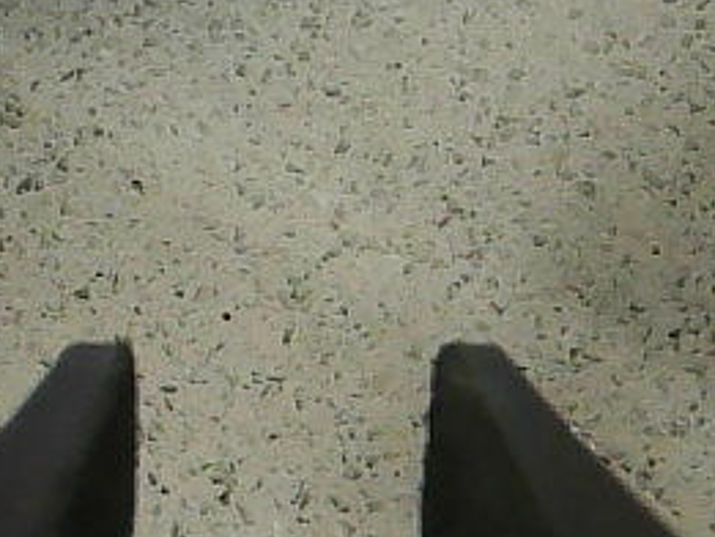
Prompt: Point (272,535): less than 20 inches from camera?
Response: yes

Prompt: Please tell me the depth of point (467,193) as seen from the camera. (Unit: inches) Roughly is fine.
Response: Estimated at 11 inches.

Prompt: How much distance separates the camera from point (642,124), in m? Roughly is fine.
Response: Looks like 0.27 meters.

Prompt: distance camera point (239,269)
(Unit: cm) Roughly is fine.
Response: Approximately 27 centimeters.

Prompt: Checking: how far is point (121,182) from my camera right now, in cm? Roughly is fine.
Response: About 27 centimeters.

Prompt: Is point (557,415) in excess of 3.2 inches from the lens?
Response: yes

